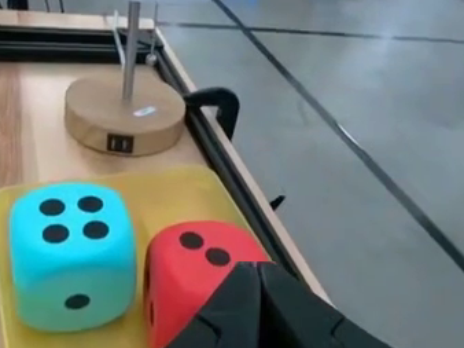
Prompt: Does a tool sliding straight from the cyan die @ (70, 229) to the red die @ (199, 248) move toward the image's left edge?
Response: No

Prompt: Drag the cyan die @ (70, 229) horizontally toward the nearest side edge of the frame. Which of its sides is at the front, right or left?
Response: Left

